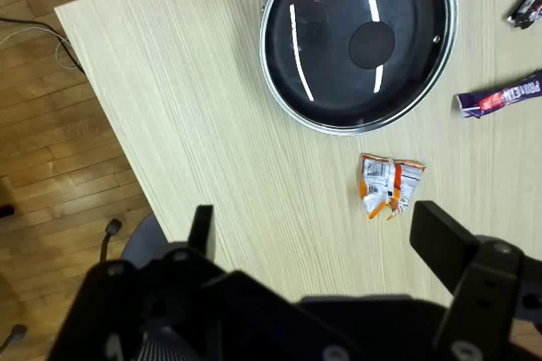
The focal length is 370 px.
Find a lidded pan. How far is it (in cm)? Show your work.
Position in the image: (331, 69)
Edges: (262, 67), (444, 67)
Span in the image = 444 - 262 = 182 px
True span ≈ 27.4 cm
Depth = focal length · true span / span in the image = 370 · 27.4 / 182 = 55.7 cm
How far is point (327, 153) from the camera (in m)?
0.653
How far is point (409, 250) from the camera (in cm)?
76.0
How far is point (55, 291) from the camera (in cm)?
167.3
